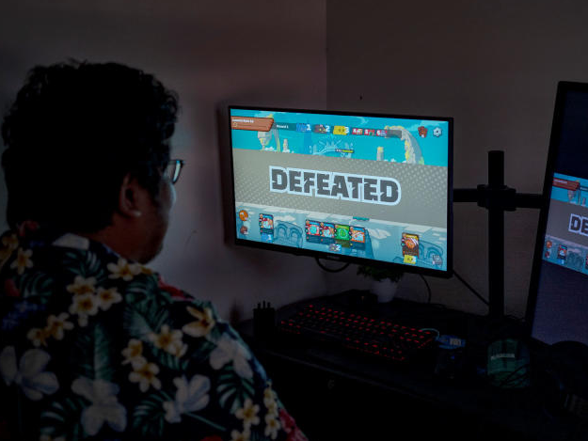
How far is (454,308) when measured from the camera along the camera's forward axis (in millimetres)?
2176

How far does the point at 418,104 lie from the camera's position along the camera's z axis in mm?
2157

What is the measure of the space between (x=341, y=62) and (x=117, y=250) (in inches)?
48.7

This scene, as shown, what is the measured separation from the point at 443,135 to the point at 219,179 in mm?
668

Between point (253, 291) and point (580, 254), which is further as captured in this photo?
point (253, 291)

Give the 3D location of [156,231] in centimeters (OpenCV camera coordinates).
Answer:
(-24, 2, 132)

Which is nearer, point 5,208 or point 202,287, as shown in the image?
point 5,208

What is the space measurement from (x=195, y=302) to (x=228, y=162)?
1027 mm

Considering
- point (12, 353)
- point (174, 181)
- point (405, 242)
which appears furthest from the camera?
point (405, 242)

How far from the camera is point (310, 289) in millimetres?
2395

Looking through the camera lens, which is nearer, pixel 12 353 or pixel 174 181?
pixel 12 353

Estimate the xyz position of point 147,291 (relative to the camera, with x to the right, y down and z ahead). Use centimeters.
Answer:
(-21, 10, 112)

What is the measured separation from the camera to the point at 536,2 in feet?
6.10

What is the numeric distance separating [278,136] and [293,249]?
1.01 ft

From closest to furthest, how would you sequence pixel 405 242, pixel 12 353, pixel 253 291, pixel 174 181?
pixel 12 353 < pixel 174 181 < pixel 405 242 < pixel 253 291

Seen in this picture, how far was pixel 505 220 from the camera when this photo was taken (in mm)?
2022

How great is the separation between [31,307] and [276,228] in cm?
102

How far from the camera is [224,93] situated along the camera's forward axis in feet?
6.79

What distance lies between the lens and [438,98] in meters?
2.11

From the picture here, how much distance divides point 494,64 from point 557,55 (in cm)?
17

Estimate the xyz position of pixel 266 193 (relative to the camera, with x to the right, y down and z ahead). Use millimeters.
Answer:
(-73, -73, 2041)

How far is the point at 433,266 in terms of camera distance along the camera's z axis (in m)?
1.86

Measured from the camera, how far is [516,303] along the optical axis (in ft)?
6.67
